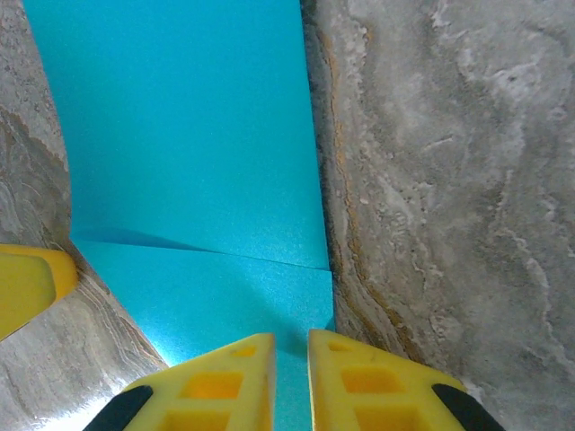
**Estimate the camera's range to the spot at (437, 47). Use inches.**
2.8 in

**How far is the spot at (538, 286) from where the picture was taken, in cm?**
6.9 cm

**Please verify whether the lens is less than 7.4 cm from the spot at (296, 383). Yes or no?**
no

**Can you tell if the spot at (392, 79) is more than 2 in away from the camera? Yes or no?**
yes

